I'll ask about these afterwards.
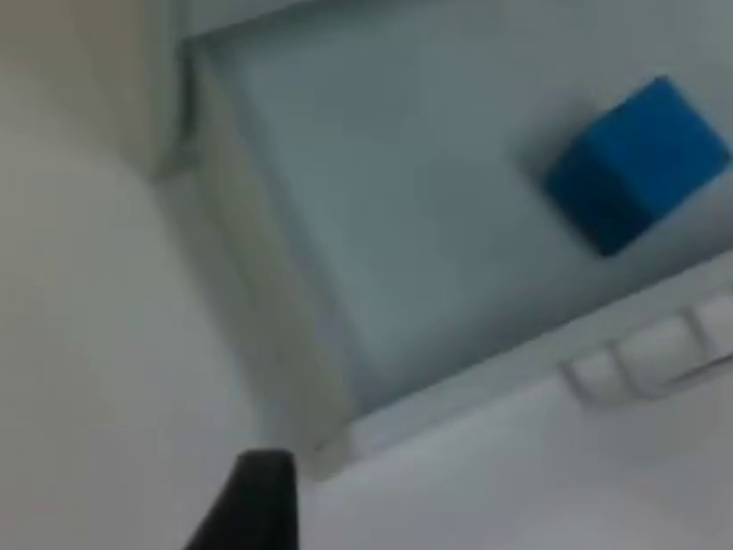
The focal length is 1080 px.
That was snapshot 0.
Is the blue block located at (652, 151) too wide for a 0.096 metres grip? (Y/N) N.
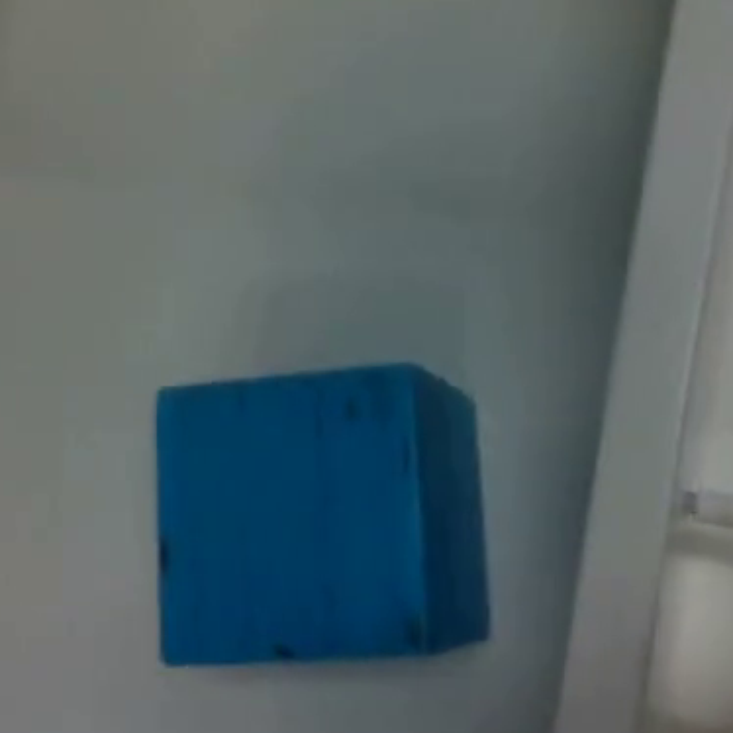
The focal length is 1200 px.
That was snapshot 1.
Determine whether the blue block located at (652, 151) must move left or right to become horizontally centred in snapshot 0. Left.
